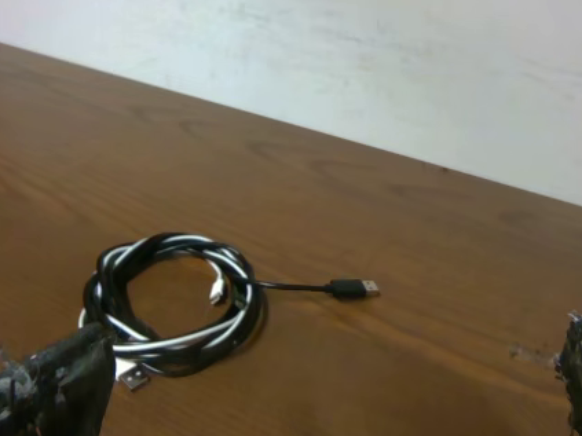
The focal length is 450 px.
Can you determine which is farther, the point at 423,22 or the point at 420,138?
the point at 420,138

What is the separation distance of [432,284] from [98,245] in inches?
11.43

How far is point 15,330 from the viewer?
0.31 m

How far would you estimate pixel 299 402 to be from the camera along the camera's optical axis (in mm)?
280

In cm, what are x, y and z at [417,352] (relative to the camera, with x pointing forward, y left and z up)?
(31.9, -9.2, -9.8)

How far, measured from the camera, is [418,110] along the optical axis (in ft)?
1.91

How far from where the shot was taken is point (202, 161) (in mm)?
546

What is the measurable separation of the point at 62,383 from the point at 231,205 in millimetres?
389

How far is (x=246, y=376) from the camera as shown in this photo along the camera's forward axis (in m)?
0.29

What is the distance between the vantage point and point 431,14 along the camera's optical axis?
1.720 feet

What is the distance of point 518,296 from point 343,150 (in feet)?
1.01

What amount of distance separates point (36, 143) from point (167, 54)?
26.8 centimetres

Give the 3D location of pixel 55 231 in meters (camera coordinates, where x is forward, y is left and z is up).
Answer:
(0.408, 0.204, -0.012)

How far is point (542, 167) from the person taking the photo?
1.778ft

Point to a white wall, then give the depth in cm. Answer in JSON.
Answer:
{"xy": [445, 59], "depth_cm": 54.0}

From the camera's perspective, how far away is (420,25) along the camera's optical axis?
53.5 centimetres

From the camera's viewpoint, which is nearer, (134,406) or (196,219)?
(134,406)

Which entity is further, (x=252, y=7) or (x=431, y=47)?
(x=252, y=7)

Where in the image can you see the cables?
[175,301]
